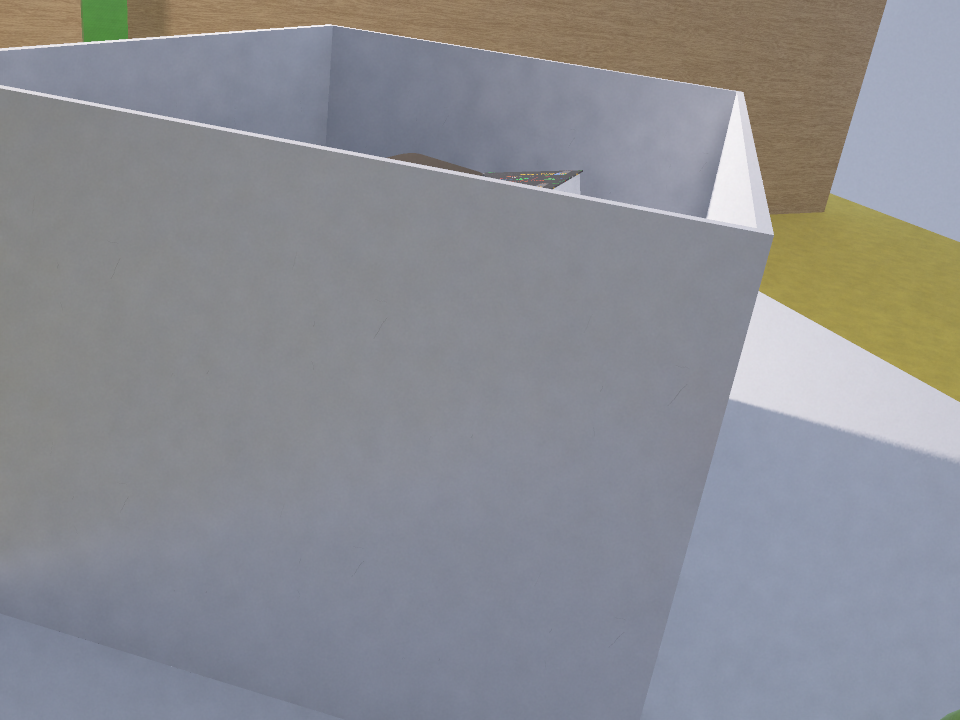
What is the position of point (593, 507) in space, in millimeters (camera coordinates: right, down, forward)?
(37, 48, 286)

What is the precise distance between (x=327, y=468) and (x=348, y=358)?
43 mm

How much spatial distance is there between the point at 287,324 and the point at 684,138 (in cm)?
41.1

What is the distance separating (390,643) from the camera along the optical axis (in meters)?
0.329

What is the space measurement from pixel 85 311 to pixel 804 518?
41.6cm

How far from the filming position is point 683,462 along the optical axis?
0.895ft

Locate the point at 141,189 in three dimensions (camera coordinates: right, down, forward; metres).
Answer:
(-0.108, -0.055, 0.284)

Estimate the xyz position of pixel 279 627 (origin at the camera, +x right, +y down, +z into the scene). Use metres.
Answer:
(-0.077, 0.102, 0.340)

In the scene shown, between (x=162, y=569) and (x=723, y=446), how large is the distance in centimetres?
38.9

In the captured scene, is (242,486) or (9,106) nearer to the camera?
(9,106)

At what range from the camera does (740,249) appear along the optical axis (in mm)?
245

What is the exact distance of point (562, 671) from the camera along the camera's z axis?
1.030 feet

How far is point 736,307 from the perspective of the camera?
25.1cm

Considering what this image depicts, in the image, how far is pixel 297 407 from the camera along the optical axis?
0.985 feet

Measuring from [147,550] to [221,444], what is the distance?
0.063 m

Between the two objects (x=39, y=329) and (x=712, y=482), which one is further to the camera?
(x=712, y=482)

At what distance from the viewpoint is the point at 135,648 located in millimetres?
364

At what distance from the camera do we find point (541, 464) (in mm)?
285

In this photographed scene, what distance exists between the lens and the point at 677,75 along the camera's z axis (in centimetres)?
425.3

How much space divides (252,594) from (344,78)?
1.442 ft

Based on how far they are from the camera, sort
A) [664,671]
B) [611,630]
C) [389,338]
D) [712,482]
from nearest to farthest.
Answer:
[389,338] → [611,630] → [664,671] → [712,482]

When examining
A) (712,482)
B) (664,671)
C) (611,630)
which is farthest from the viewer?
(712,482)
